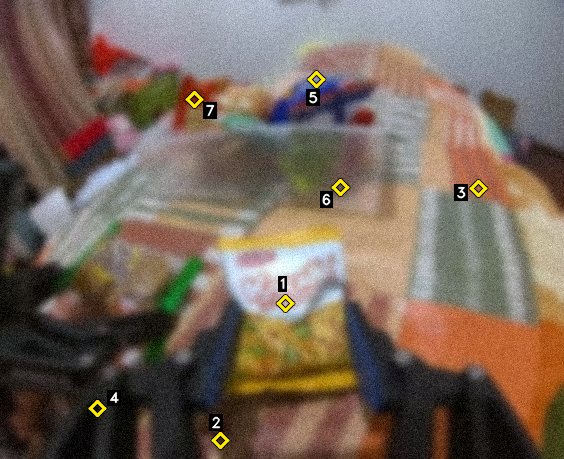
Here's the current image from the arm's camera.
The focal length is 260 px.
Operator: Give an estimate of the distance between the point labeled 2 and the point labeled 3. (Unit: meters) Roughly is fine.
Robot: 0.28 m
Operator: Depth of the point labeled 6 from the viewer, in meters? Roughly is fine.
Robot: 0.19 m
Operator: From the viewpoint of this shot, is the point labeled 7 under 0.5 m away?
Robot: yes
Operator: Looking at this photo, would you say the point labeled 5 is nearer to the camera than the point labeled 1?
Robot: no
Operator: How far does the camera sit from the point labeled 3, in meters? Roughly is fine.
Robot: 0.19 m
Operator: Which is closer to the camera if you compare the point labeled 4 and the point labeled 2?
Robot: the point labeled 4
